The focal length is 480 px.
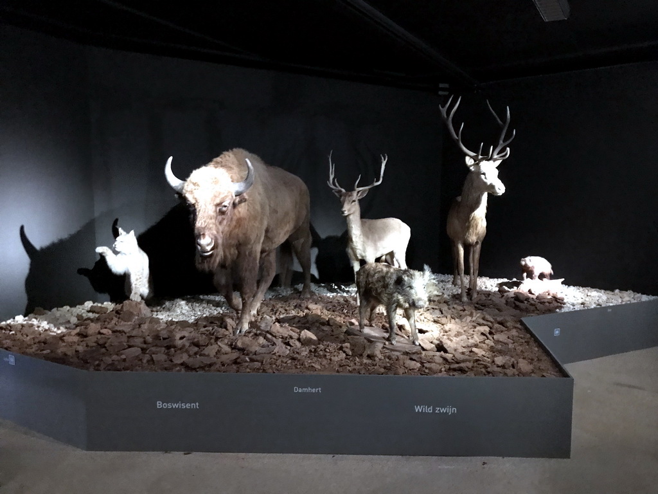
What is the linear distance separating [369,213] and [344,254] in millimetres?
724

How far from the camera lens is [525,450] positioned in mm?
2914

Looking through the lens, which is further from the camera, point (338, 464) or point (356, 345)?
point (356, 345)

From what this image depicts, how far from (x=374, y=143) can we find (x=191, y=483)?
205 inches

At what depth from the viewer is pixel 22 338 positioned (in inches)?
156

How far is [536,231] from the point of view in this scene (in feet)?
22.3

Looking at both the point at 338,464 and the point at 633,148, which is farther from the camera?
the point at 633,148

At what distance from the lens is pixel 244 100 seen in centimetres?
599

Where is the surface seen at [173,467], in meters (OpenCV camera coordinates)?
(-0.91, 1.30, 2.83)

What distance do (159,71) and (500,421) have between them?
4.98 meters

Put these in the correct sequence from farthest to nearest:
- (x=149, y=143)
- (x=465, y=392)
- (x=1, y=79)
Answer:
(x=149, y=143) > (x=1, y=79) > (x=465, y=392)

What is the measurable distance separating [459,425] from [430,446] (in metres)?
0.22

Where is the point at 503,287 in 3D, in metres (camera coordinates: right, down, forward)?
(2.19, 0.51, 6.07)

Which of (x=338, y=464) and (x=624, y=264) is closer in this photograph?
(x=338, y=464)

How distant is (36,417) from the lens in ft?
10.5

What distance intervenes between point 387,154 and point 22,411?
5276mm

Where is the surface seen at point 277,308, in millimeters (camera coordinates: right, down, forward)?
(-541, 650, 5109)

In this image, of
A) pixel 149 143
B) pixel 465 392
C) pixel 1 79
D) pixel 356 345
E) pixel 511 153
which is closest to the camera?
pixel 465 392

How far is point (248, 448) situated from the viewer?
9.75 ft

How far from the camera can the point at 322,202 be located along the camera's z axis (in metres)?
6.64

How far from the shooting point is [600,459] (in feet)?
9.72

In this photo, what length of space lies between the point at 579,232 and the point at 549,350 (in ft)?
11.4

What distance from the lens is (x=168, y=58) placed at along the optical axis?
217 inches
